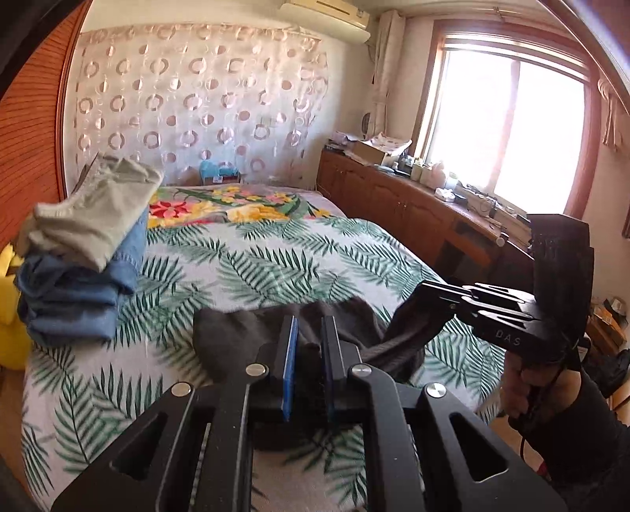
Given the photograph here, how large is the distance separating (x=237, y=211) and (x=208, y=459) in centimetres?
114.2

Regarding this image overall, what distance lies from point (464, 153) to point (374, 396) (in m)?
2.03

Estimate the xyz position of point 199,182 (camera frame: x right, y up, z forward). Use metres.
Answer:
(-0.906, 0.677, 1.794)

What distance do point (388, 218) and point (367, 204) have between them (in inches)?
8.88

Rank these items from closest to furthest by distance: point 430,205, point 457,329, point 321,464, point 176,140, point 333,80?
point 321,464 < point 457,329 < point 430,205 < point 176,140 < point 333,80

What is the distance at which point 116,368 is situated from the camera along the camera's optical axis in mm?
166

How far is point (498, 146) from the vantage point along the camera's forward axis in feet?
3.86

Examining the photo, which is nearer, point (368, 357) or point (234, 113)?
point (368, 357)

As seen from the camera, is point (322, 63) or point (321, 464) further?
point (322, 63)

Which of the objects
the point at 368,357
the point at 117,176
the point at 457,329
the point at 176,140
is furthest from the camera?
the point at 176,140

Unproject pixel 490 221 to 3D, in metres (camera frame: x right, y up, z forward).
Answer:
(1.130, 0.269, 1.190)

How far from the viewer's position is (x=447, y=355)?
273mm

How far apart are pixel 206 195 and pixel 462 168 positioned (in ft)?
5.90

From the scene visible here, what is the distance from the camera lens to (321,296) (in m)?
0.33

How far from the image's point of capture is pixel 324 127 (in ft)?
6.54

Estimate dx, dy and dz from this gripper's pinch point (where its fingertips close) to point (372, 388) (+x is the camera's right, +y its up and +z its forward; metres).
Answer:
(0.020, -0.003, -0.064)

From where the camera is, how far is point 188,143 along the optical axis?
62.58 inches

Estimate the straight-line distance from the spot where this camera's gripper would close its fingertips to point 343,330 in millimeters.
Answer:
135

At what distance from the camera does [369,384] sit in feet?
0.22

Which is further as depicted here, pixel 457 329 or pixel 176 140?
pixel 176 140

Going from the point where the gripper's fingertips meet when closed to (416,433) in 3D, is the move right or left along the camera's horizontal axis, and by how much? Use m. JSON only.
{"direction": "right", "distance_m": 0.034}

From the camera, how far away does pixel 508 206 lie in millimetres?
1202

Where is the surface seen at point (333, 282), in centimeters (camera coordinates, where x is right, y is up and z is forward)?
(3.6, -2.7, 35.7)

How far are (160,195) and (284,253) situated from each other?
1.08 m

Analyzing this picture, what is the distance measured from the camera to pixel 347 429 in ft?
0.58

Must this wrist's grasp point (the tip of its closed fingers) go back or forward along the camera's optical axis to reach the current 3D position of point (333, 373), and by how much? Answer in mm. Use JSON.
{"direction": "back", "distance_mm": 54}

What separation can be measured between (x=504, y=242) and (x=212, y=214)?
1148 mm
